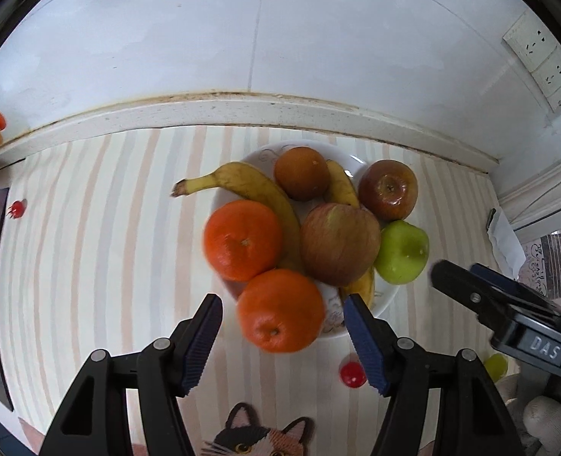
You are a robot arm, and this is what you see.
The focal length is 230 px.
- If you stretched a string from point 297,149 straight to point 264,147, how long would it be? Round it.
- ~4 cm
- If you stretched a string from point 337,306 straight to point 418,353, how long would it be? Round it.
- ~16 cm
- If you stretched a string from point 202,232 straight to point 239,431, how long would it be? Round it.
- ~22 cm
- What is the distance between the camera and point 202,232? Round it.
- ~23 cm
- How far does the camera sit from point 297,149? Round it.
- ~21 cm
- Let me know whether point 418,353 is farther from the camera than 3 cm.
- yes
